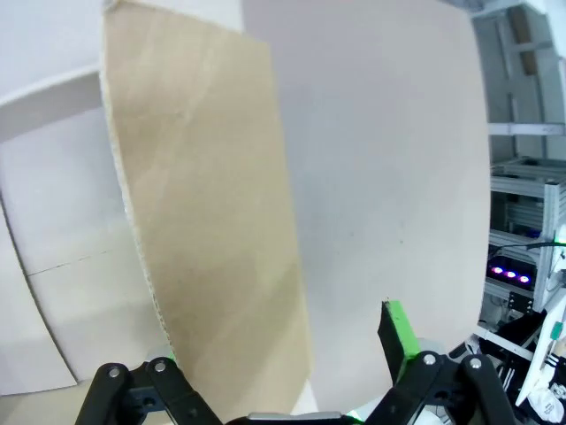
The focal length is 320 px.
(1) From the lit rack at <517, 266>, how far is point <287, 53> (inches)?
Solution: about 76.6 in
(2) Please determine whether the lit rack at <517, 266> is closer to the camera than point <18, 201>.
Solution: no
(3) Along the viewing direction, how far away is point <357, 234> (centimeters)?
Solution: about 35.8 cm
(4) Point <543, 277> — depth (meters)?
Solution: about 1.030 m
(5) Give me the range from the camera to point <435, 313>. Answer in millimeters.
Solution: about 454 mm
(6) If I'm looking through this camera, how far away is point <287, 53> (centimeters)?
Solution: about 28.5 cm
